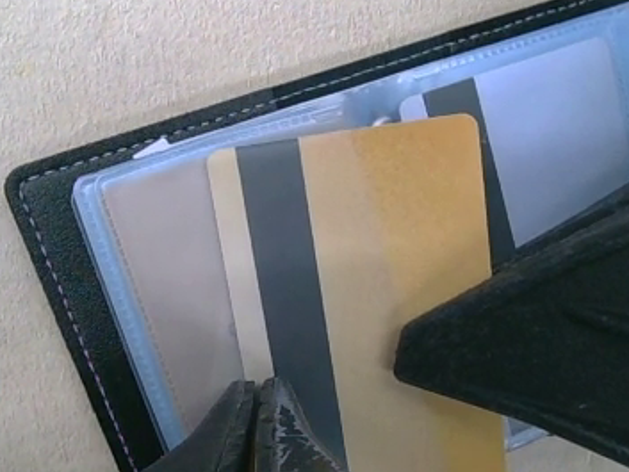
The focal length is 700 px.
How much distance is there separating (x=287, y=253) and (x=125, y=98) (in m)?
0.05

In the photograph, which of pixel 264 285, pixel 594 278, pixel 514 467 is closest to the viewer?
pixel 594 278

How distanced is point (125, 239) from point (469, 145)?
75mm

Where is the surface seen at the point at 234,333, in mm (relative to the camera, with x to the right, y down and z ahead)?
(-17, 21, 149)

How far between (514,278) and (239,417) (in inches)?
2.23

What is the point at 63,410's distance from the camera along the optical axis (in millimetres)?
148

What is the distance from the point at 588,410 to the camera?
129 millimetres

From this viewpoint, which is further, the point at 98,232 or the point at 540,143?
the point at 540,143

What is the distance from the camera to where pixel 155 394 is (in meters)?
0.15

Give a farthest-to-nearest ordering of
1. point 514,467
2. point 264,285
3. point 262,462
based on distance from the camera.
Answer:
point 514,467 → point 264,285 → point 262,462

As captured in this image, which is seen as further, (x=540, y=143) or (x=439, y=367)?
(x=540, y=143)

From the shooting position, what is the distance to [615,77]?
6.65 inches

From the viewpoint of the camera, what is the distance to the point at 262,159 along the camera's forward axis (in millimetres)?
146

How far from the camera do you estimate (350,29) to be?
0.16 metres

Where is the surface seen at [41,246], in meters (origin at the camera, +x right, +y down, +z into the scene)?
(-0.057, 0.002, 0.142)

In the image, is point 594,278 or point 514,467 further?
point 514,467

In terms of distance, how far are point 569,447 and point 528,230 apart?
0.06m

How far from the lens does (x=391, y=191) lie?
14.8cm

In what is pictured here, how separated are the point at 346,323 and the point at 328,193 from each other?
28 millimetres

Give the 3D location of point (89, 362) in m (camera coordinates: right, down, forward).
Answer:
(-0.048, 0.027, 0.146)

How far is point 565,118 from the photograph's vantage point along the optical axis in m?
0.17

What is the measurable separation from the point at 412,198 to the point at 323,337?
0.04m

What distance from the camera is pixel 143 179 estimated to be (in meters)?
0.14
